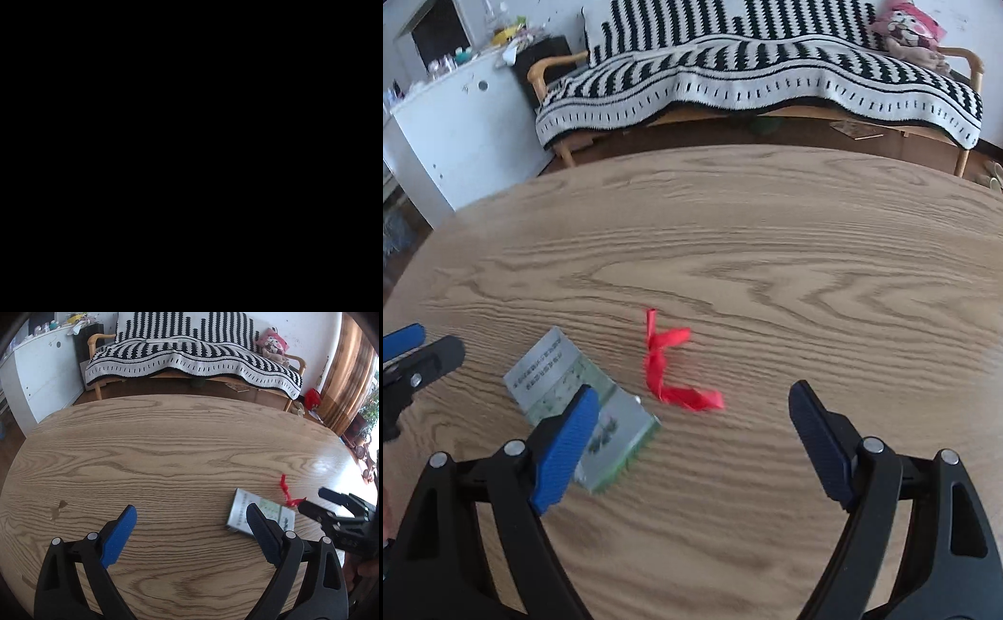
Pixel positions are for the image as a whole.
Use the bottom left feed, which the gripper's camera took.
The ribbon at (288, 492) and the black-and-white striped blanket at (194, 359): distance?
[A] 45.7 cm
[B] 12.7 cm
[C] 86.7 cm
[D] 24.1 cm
C
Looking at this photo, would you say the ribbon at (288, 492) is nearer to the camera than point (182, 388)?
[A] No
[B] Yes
B
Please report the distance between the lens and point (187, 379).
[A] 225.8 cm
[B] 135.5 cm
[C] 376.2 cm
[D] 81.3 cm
B
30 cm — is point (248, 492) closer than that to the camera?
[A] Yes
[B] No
A
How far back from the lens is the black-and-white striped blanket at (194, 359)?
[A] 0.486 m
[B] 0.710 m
B
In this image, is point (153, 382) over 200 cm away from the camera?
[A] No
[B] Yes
A
